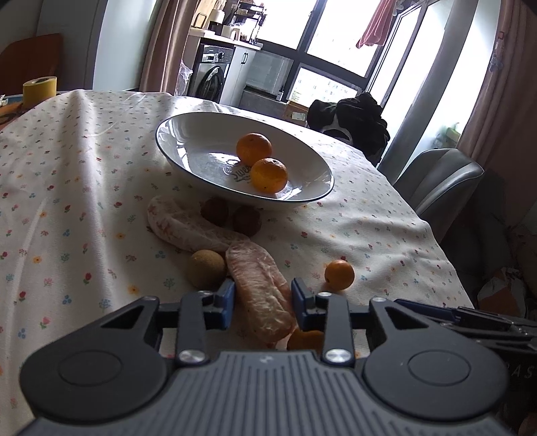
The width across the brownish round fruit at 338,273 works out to 2.4 centimetres.
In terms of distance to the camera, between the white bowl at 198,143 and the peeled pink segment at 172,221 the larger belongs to the white bowl.
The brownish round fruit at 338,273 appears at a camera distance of 19.0 centimetres.
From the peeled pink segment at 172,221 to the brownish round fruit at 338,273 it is 13.2 centimetres.
